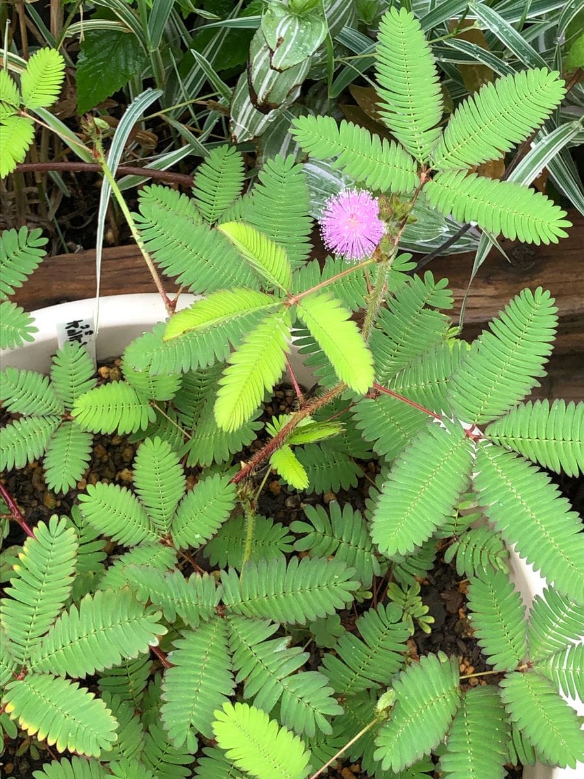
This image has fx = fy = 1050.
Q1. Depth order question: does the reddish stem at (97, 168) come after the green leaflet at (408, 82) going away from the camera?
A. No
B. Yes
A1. B

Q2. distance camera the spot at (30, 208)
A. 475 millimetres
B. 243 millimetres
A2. A

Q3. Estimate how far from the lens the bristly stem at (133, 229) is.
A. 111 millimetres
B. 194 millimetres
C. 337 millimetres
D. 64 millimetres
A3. C

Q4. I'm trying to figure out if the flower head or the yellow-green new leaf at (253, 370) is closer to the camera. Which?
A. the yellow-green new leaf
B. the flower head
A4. A

